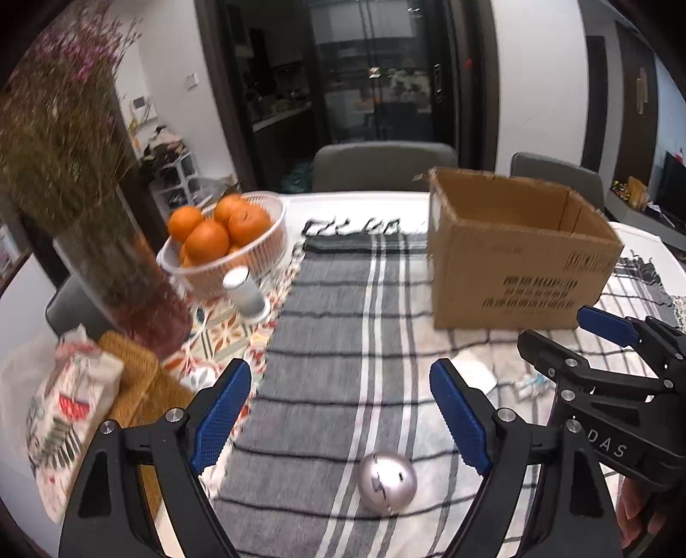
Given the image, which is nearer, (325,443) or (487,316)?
(325,443)

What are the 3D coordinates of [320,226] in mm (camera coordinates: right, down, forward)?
(-41, -133, 526)

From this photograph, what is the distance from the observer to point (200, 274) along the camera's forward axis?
0.363m

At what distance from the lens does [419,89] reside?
1.053 metres

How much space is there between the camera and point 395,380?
27.4cm

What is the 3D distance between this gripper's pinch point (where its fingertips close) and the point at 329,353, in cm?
18.6

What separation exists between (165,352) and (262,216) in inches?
10.28

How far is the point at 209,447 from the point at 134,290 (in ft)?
1.026

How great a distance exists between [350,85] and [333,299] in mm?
1351

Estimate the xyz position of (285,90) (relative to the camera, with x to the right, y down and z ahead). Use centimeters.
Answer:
(-70.5, -261.4, 264.4)

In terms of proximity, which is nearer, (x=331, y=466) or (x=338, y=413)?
(x=331, y=466)

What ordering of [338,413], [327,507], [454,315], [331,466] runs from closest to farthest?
[327,507], [331,466], [338,413], [454,315]

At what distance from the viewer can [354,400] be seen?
0.265m

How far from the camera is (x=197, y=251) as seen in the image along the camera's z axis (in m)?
0.338

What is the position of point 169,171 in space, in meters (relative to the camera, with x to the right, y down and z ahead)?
(-1.108, -0.786, 1.319)

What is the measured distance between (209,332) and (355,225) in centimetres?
33.3

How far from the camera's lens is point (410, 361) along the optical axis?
0.287 metres

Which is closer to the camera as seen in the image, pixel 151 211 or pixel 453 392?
pixel 453 392

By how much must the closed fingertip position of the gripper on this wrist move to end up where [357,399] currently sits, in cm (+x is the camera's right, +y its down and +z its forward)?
(1.9, 8.0, 13.5)

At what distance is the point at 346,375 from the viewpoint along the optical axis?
0.287 metres

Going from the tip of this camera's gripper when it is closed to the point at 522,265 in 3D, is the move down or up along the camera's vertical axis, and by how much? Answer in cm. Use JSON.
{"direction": "up", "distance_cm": 6.1}

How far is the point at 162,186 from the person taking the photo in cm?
140.3

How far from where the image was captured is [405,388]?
266mm

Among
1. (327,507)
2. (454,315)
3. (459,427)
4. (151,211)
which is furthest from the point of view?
(151,211)

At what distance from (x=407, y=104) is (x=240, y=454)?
5.162ft

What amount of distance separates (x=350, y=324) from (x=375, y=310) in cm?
4.0

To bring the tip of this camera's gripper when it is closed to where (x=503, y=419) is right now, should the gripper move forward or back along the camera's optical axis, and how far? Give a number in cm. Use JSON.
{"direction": "back", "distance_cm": 6.4}
